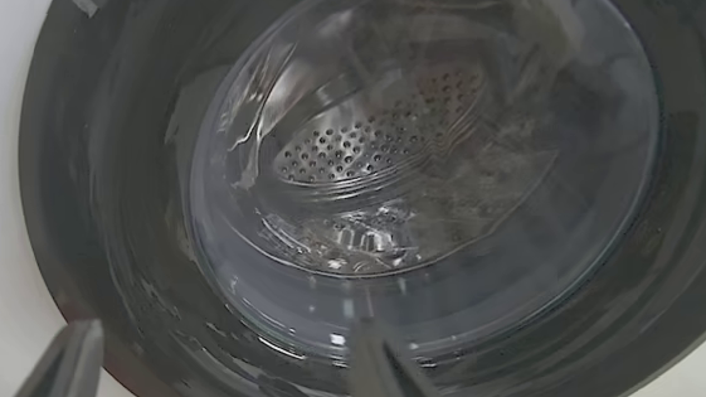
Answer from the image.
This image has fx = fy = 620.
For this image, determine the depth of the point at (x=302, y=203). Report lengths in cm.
44.8 centimetres.
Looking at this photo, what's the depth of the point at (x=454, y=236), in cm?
49.5 centimetres.
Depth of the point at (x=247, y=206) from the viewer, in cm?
42.4 centimetres.
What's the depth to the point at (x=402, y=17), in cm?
37.8 centimetres.
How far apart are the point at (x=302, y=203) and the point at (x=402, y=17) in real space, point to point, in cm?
14.3 centimetres.
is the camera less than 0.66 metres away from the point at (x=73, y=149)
Yes.
